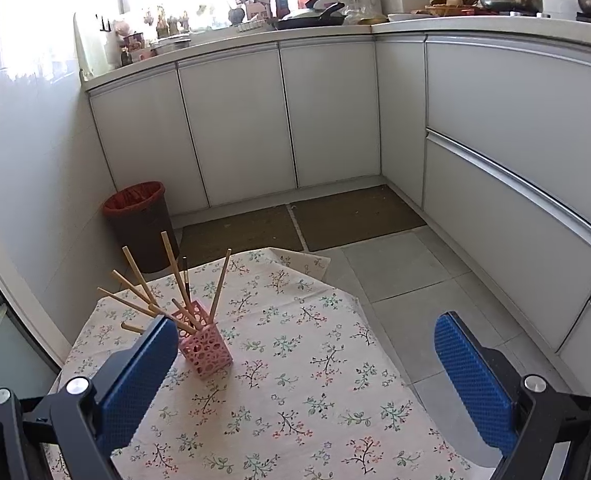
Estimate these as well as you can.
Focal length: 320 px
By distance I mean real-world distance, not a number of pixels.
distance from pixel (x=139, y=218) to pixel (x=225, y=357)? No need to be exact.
Straight line: 75 cm.
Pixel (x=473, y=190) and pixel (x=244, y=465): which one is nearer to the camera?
That's pixel (x=244, y=465).
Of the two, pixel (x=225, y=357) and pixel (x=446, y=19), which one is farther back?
Pixel (x=446, y=19) is further away.
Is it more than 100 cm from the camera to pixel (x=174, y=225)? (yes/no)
Yes.
